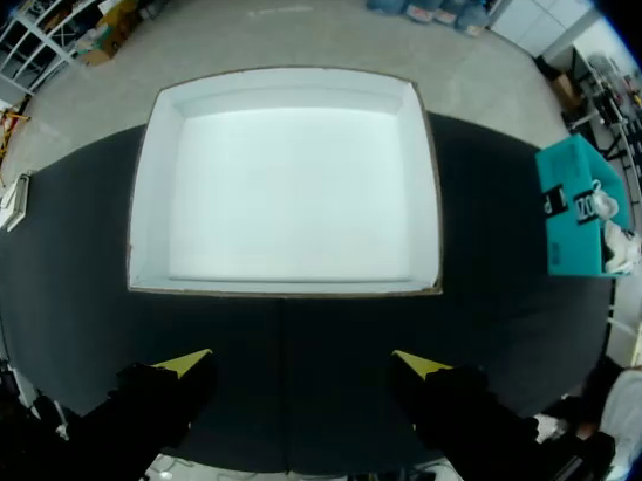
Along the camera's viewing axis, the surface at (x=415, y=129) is 12.1 inches out.
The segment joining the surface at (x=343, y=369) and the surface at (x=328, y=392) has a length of 1.9 inches.
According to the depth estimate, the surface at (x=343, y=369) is 13.4 inches from the camera.
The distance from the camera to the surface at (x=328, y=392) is 13.2 inches.
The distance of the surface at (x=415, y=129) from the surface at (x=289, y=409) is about 18.3 inches.
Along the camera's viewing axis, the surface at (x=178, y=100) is 11.9 inches out.
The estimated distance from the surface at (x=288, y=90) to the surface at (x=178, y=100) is 7.0 inches.
